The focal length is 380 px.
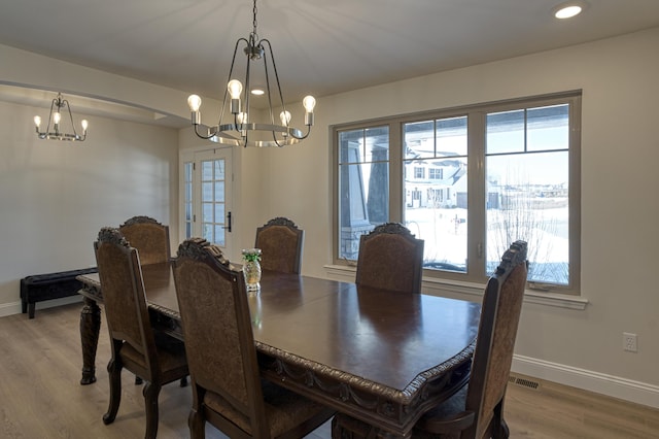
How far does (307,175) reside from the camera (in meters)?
4.33

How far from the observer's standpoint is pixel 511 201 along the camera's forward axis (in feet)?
10.3

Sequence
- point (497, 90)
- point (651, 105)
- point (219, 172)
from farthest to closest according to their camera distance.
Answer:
point (219, 172) → point (497, 90) → point (651, 105)

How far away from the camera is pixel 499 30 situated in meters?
2.55

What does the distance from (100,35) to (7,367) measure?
2.67 metres

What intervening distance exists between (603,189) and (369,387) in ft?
8.13

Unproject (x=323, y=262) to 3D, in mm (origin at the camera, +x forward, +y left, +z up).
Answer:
(4242, 63, -476)

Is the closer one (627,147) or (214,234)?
(627,147)

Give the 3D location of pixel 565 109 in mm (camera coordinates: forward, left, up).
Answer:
(2908, -1805, 837)

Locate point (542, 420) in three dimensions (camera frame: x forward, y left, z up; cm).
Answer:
(235, -131, -124)

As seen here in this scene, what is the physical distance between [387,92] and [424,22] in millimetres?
1255

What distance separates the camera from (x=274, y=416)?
1491 mm

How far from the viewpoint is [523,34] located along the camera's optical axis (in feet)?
8.54

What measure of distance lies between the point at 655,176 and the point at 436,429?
2.36m

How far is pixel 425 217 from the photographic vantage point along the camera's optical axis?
3607mm

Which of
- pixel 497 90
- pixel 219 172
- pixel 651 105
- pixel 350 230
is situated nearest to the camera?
pixel 651 105

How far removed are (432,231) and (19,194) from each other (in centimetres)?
464

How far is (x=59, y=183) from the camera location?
4.70 m

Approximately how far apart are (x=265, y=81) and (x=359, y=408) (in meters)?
3.20

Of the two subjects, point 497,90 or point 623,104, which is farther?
point 497,90

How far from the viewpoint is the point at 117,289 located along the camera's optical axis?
208 cm

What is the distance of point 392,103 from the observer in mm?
3668

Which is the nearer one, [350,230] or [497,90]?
[497,90]
